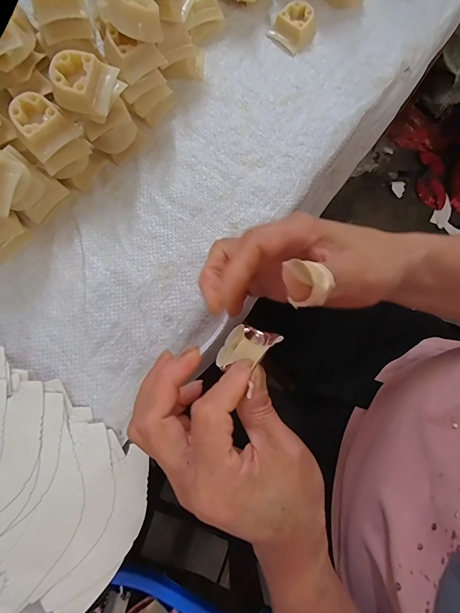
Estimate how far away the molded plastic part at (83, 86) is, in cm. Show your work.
Opposite edges: (48, 69), (112, 96)
Physical size ~ 5.1 cm
Size in pixels = sqrt((112 - 48)**2 + (96 - 69)**2) = 69 px
Focal length ~ 330 px
Depth = focal length * physical size / size in pixels = 330 * 5.1 / 69 = 24.4 cm
